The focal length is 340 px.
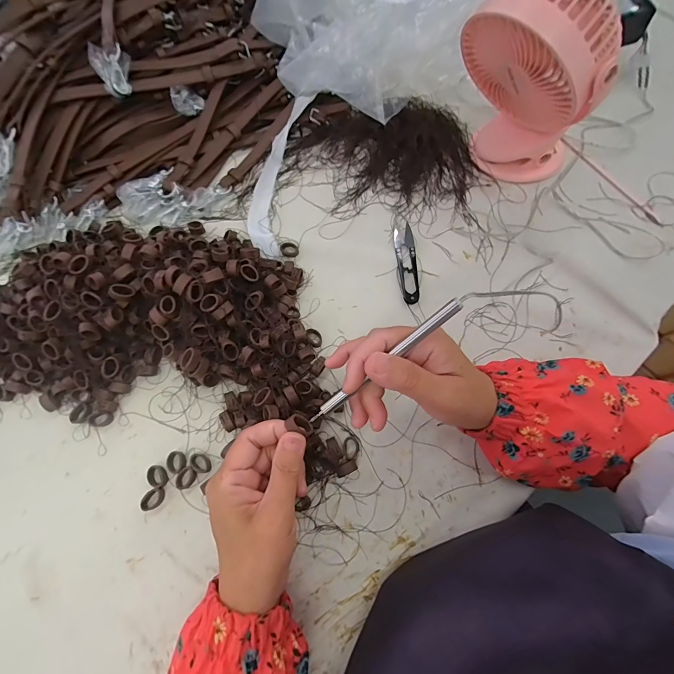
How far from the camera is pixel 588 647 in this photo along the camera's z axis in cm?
17.5

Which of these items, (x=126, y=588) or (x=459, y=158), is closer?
(x=126, y=588)

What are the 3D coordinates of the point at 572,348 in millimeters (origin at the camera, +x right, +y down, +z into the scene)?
(251, 13, 367)

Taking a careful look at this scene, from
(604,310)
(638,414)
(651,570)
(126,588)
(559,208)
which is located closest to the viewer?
(651,570)

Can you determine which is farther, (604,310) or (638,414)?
(604,310)

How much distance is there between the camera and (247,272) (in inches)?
13.90

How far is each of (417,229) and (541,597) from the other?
0.35 meters

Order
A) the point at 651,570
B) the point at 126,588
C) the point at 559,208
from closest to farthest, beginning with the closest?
the point at 651,570 < the point at 126,588 < the point at 559,208

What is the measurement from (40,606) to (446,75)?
71.6cm

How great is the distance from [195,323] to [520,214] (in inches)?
15.20

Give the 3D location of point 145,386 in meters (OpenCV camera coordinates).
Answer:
(-0.202, 0.053, 0.363)

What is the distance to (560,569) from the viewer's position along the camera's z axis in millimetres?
210

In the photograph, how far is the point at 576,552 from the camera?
0.699ft

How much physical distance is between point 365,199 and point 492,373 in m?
0.27

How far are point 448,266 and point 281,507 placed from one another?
307 mm

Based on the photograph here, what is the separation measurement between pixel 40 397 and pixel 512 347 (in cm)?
49.1

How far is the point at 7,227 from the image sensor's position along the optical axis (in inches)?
15.88

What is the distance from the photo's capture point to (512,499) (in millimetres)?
319

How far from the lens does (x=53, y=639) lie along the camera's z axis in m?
0.29

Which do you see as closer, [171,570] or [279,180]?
[171,570]

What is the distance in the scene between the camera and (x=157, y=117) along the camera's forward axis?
0.44 metres

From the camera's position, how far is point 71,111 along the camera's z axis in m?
0.41

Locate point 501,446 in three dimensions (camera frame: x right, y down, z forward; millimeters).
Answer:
(134, 89, 279)
